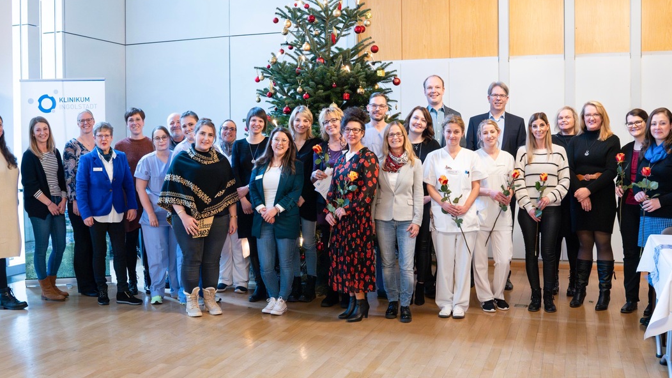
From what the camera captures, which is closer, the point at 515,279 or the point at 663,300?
the point at 663,300

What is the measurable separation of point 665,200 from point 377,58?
13.4ft

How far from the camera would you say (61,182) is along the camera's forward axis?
5.58 metres

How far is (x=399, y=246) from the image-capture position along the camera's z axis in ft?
15.8

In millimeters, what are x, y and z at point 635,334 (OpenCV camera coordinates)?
(2064, 1003, 4384)

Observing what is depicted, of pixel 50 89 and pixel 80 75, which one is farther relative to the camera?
pixel 80 75

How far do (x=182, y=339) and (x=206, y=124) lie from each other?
1572 mm

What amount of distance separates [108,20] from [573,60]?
5.99 meters

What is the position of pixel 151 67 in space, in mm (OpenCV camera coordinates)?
(-2575, -1700, 8772)

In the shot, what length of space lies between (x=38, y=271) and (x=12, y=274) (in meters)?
1.62

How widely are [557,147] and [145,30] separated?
612 cm

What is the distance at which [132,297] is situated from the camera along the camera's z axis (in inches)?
213

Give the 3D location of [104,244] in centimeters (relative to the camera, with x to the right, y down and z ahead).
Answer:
(-202, 48, 548)

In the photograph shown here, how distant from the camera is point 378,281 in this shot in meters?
5.52

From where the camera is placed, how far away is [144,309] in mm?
5187

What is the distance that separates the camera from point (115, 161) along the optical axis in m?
5.38

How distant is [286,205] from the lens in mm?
4875

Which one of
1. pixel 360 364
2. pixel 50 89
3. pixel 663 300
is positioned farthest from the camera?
pixel 50 89

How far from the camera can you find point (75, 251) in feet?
18.4

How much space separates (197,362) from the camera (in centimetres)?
383

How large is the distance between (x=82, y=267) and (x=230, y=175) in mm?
1836

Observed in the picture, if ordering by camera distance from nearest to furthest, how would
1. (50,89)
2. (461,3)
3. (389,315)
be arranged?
(389,315), (50,89), (461,3)

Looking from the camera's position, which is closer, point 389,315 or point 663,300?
point 663,300
